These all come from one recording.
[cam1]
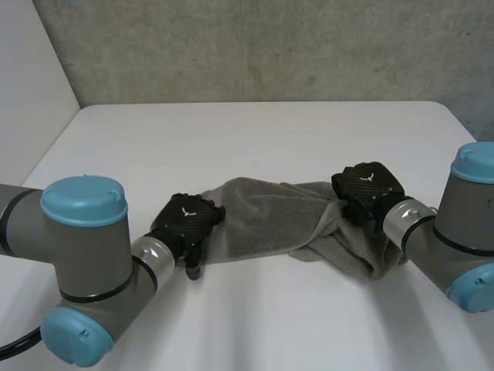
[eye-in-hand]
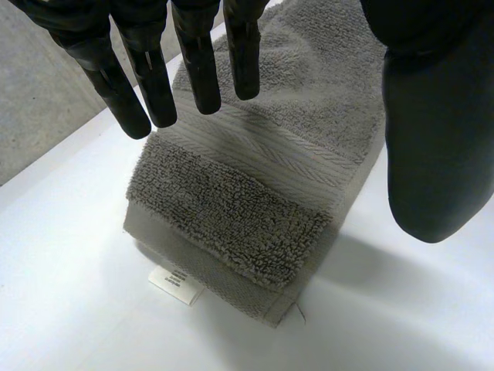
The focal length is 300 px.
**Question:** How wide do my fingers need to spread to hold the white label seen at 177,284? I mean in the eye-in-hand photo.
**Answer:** Around 1.4cm.

